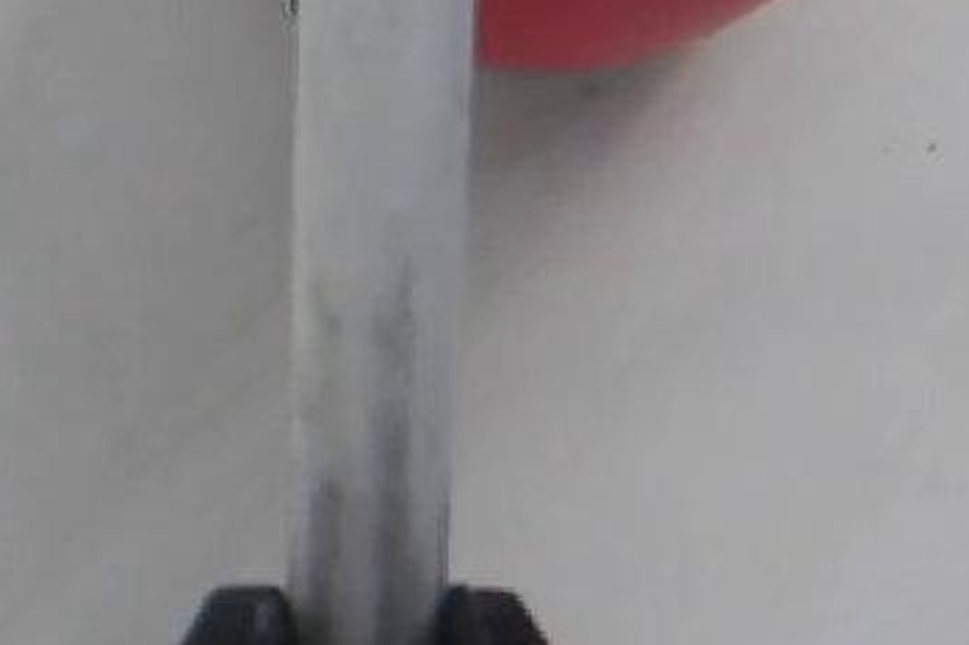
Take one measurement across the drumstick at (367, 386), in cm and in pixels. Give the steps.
Actual size: about 1.4 cm
Opposite edges: (295, 385), (453, 388)
Apparent size = sqrt((453 - 295)^2 + (388 - 385)^2) = 158 px
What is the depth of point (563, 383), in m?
0.295
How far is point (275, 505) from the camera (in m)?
0.300
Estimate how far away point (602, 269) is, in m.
0.295
